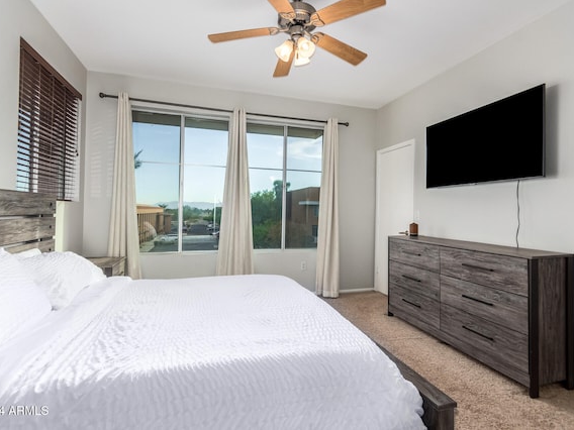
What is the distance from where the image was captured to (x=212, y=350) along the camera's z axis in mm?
1179

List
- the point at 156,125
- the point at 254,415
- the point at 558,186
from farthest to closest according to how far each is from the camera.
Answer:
the point at 156,125
the point at 558,186
the point at 254,415

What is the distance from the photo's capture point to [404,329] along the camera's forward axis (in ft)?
10.1

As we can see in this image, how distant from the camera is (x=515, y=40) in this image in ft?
8.25

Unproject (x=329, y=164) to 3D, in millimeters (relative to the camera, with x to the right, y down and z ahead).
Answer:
(593, -697, 4247)

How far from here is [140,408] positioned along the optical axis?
97 cm

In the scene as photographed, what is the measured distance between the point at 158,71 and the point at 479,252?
365 cm

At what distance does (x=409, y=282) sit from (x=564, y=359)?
1296 mm

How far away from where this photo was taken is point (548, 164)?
2239 mm

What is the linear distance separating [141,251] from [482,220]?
12.1 feet

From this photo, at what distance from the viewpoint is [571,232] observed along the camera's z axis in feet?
6.82

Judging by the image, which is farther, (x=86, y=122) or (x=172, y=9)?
(x=86, y=122)

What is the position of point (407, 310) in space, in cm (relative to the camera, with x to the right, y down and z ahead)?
(124, 98, 314)

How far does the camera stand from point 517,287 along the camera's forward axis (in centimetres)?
200

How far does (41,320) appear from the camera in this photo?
1463mm

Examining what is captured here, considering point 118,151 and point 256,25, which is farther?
point 118,151

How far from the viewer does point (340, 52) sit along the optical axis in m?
2.37

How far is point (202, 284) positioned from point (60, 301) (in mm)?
815

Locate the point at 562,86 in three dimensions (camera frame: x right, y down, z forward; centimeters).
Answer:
(198, -92, 216)

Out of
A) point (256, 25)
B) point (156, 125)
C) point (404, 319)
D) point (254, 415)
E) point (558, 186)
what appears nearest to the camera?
point (254, 415)

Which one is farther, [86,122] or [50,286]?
[86,122]

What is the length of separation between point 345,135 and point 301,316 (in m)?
3.40

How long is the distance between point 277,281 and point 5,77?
2.26m
